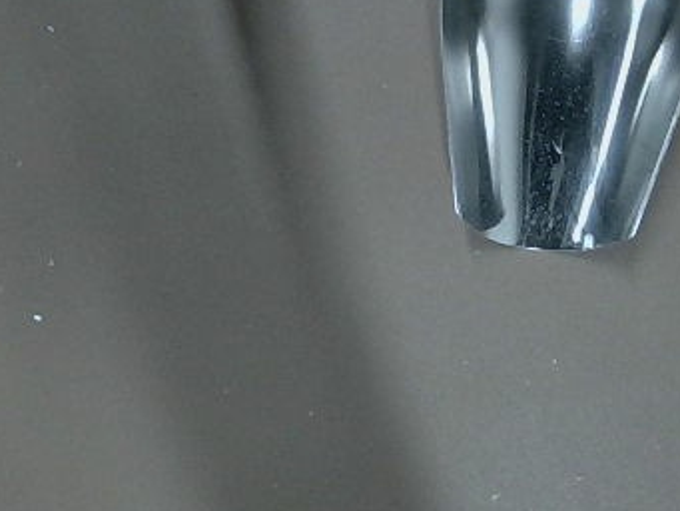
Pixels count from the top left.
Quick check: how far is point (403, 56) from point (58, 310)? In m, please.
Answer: 0.175
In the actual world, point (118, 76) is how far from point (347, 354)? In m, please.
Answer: 0.146
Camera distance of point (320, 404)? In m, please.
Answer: 0.386
